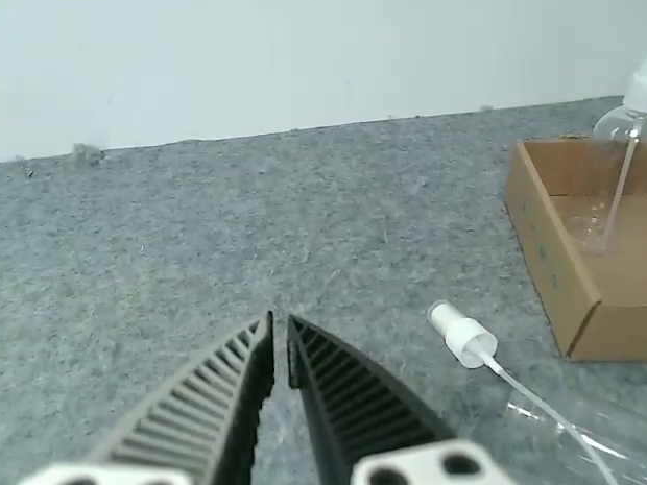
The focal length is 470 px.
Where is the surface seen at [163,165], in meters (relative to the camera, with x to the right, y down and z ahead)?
(-0.187, -0.090, 0.552)

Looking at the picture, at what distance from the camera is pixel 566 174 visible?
0.423 m

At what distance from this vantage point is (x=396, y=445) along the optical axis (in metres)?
0.082

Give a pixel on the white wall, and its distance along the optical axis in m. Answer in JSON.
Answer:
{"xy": [304, 55], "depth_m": 0.565}

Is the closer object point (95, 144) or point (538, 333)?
point (538, 333)

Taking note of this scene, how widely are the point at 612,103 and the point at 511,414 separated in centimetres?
48.4

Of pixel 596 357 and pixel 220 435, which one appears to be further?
pixel 596 357

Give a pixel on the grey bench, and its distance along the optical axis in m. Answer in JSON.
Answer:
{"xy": [199, 221], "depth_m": 0.469}

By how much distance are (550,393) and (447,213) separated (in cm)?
19.4

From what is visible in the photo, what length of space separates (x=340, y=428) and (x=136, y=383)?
29.6cm

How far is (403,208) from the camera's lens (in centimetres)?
46.2

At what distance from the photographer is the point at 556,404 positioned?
30.1 cm

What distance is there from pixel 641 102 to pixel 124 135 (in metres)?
0.559

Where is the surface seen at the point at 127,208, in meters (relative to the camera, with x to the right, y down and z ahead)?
(-0.207, -0.036, 0.500)

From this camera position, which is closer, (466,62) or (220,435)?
(220,435)

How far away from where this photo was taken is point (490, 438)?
0.287m

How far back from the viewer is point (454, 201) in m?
0.464

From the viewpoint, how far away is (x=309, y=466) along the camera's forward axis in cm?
27.4

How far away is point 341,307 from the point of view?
37.8 centimetres
